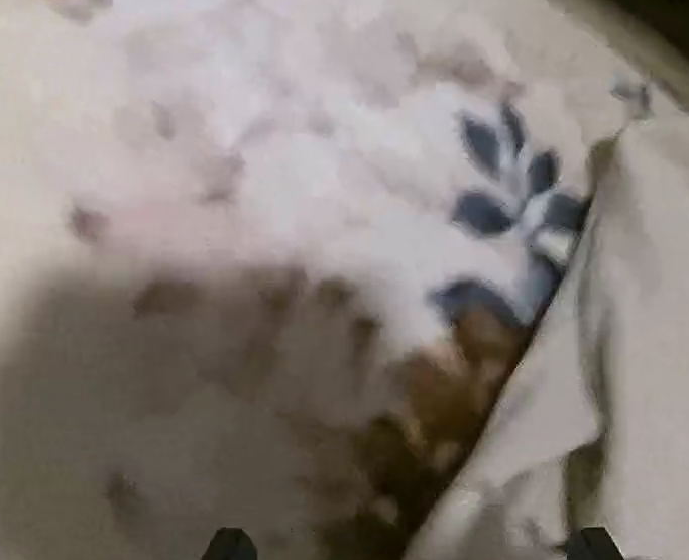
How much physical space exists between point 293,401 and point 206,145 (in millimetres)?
83

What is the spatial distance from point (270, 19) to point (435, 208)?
91 mm

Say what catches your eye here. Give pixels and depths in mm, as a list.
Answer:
- floral bedspread (1,196): 158 mm
- cream-white small garment (667,478): 206 mm

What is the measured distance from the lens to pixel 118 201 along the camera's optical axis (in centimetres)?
17.2

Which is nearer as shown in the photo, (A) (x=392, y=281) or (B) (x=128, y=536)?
(B) (x=128, y=536)

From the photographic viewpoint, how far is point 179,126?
18.5cm

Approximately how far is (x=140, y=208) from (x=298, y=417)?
0.08 meters

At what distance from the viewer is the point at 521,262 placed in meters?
0.22

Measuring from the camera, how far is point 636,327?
8.77 inches

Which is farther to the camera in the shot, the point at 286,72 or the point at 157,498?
the point at 286,72

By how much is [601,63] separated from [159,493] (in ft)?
0.90

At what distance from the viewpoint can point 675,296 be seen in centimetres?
23.8

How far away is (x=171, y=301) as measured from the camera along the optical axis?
6.66 inches

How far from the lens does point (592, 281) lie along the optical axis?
223mm

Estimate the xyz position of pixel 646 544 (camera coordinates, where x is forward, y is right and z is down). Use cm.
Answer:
(19.2, 11.0, 9.5)

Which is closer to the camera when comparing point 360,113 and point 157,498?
point 157,498

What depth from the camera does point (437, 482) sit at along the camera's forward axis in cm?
18.1

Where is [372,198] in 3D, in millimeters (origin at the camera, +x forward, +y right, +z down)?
(205, 9, -27)
